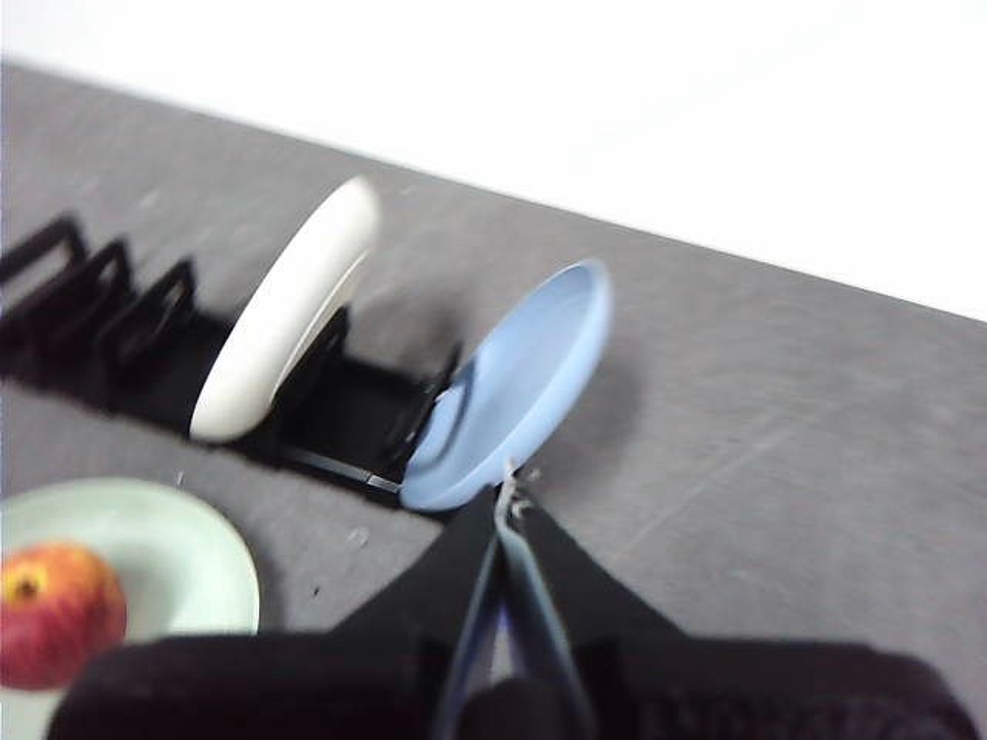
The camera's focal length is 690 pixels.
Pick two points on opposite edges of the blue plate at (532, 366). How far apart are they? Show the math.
Real size: about 18.2 cm
Edge pixels: (418, 509), (606, 276)
Size in pixels = sqrt((606 - 418)^2 + (509 - 276)^2) = 299 px
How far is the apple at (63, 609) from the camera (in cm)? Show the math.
Real size: about 6.9 cm
Edge pixels: (63, 541), (63, 683)
Size in pixels = 683 - 541 = 142 px
Depth = focal length * real size / size in pixels = 690 * 6.9 / 142 = 33.5 cm
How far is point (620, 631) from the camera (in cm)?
8.0
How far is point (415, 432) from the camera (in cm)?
49.9
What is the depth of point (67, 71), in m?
0.852
